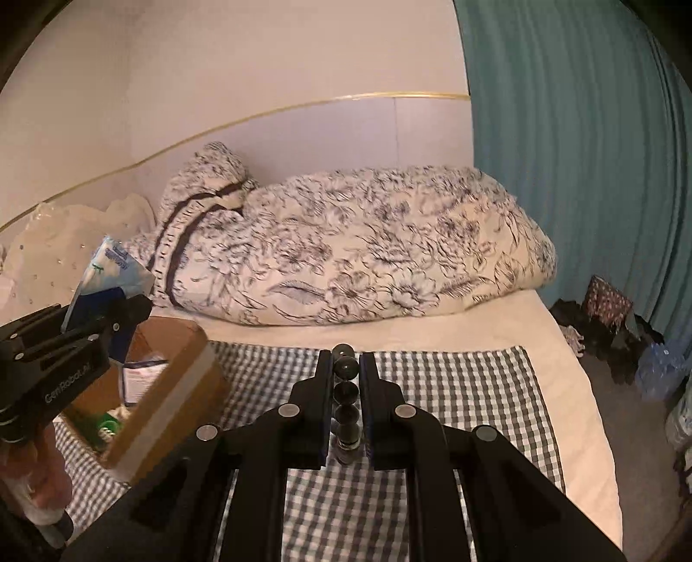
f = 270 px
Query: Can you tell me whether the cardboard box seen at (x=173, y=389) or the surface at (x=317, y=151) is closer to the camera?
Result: the cardboard box seen at (x=173, y=389)
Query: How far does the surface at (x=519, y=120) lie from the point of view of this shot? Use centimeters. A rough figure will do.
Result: 83 cm
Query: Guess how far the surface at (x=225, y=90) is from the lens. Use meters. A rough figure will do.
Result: 0.99 m
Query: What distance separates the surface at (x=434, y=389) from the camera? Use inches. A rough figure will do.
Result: 15 in
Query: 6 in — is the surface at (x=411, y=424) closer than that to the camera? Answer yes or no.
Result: yes
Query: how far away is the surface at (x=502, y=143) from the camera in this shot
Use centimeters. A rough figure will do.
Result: 92 cm
